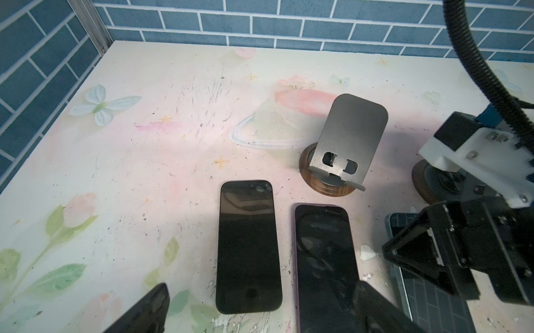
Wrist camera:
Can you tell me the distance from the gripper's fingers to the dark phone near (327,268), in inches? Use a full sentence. From the end effector fingertips to the dark phone near (327,268) it is 6.2 in.
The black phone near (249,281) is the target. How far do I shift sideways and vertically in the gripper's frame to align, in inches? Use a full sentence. Aligning the claw with the black phone near (249,281) in the gripper frame takes 0.4 in to the left and 4.0 in down.
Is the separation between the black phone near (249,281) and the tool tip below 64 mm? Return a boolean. False
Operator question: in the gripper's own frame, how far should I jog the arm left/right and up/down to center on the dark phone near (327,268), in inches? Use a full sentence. To center the dark phone near (327,268) on the tool axis, the gripper moves 3.2 in to the right and 3.8 in down.
